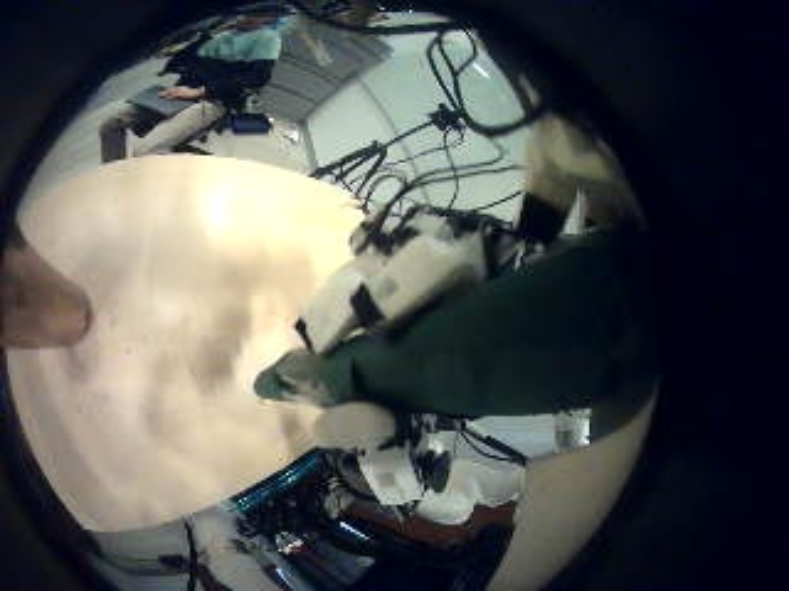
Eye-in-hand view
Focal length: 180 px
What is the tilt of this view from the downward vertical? 64 degrees
